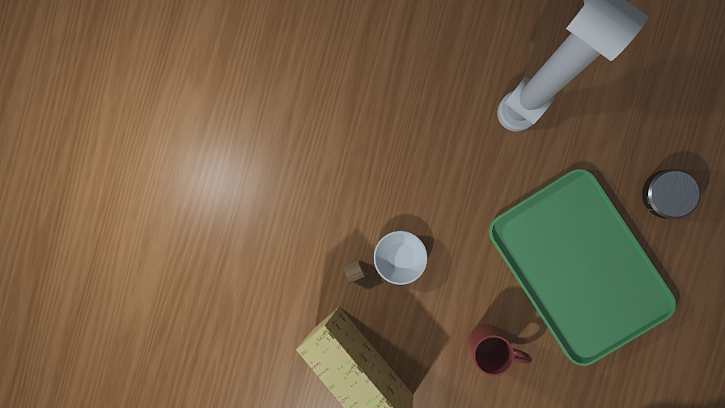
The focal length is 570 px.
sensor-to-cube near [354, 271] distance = 101 cm.
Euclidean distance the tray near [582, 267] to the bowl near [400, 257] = 32 cm.
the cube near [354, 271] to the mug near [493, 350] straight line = 29 cm.
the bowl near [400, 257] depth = 103 cm.
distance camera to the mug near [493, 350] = 101 cm.
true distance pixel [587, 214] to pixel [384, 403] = 48 cm.
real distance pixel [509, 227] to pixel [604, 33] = 50 cm.
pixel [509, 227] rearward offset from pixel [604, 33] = 46 cm.
